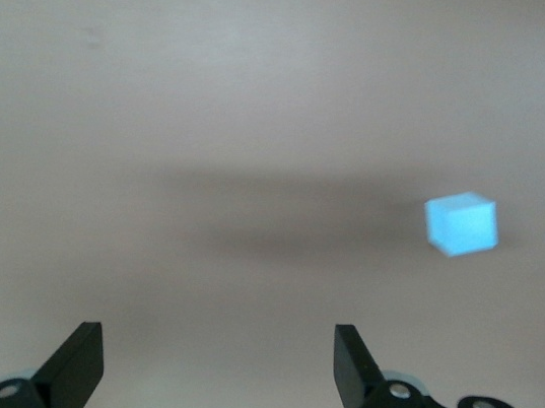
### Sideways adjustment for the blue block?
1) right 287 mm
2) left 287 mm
1) right 287 mm

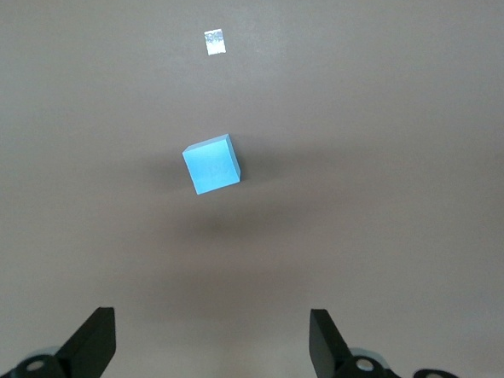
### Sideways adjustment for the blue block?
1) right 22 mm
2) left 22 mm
2) left 22 mm

